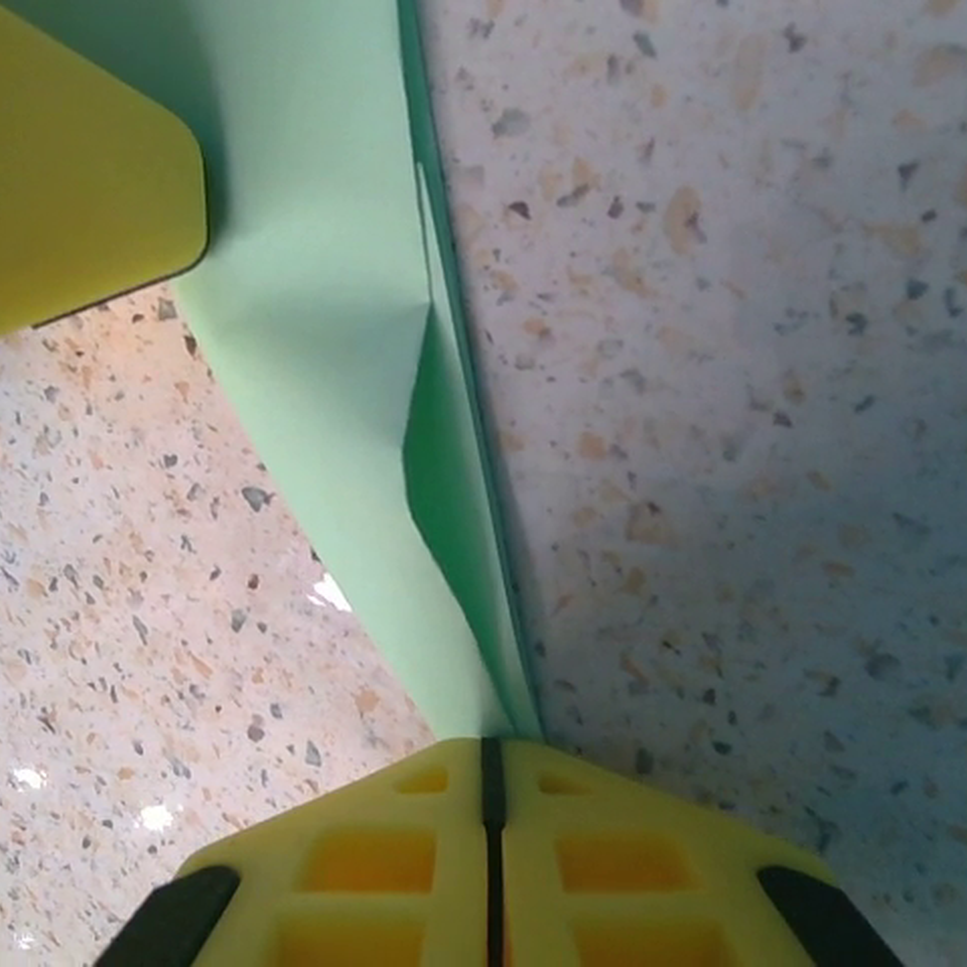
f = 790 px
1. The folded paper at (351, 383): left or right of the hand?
Left.
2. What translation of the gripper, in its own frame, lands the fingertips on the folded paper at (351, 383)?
Left: 1.7 cm, up: 4.3 cm and forward: 1.9 cm.
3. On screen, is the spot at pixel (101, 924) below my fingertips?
Yes.
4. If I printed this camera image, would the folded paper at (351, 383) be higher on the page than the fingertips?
Yes.
